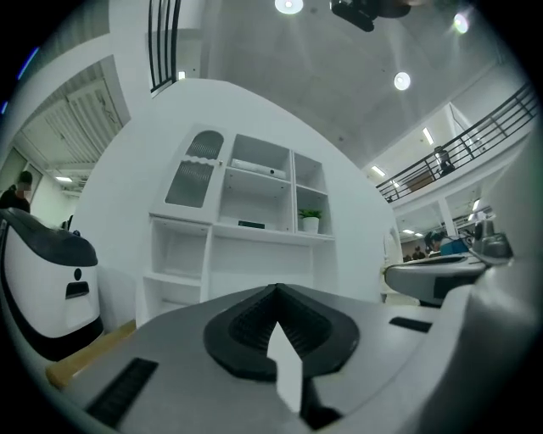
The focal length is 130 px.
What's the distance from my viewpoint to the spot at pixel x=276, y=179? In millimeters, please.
722 mm
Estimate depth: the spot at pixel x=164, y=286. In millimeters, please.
521 mm
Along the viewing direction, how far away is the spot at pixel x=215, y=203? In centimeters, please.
54.0 cm
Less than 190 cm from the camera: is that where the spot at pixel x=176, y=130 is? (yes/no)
yes
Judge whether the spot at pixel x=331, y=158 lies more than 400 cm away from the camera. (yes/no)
no
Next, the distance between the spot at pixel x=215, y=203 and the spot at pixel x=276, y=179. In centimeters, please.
36.4 cm
